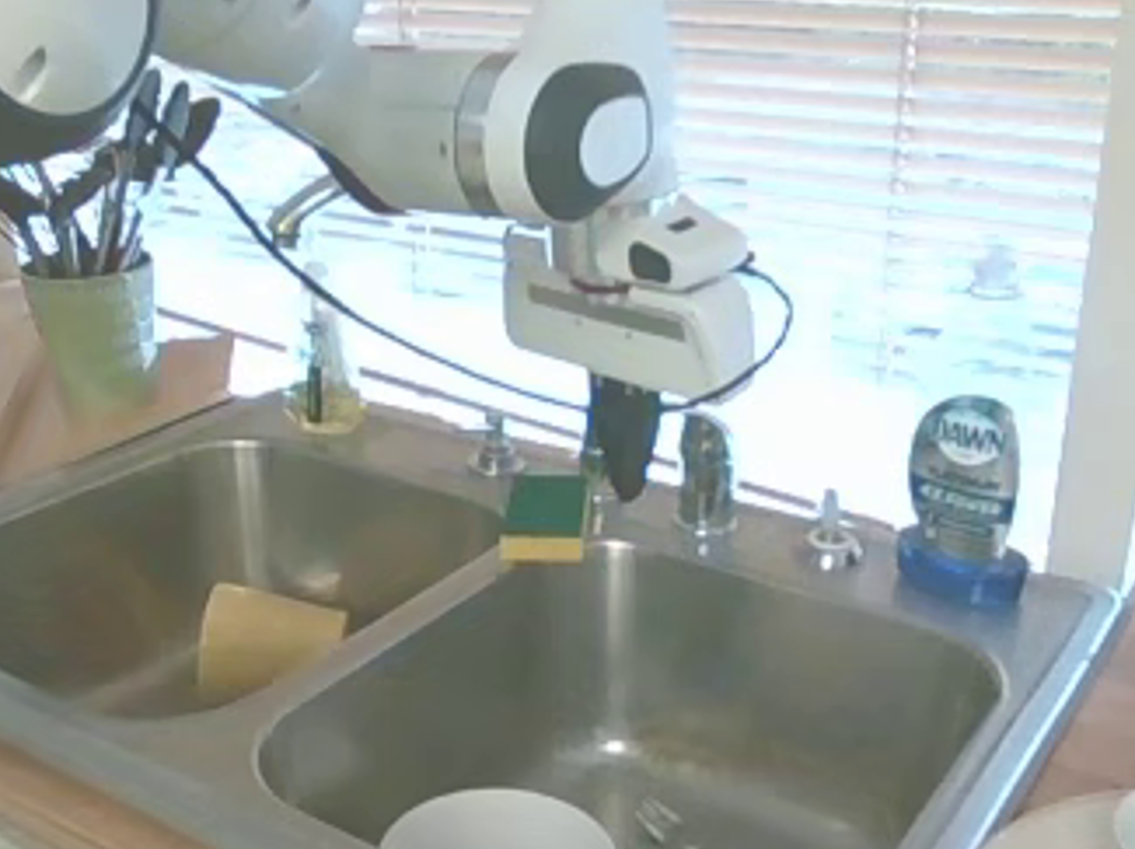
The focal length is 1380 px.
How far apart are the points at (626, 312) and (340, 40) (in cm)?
33.4
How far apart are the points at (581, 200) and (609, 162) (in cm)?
2.7
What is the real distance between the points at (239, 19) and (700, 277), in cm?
35.1
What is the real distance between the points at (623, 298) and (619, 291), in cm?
0.5
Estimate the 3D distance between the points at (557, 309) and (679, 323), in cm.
10.8
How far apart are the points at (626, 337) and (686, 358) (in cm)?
5.0
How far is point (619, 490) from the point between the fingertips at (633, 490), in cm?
1.2
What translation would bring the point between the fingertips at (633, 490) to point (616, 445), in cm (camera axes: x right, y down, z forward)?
-1.3, -3.1, -2.3
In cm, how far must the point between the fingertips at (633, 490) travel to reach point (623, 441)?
4.5
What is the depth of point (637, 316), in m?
0.869
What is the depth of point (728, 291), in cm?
83.0
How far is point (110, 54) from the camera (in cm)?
41.2
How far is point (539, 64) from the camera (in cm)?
73.0
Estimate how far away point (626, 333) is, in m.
0.878
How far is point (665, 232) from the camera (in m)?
0.827
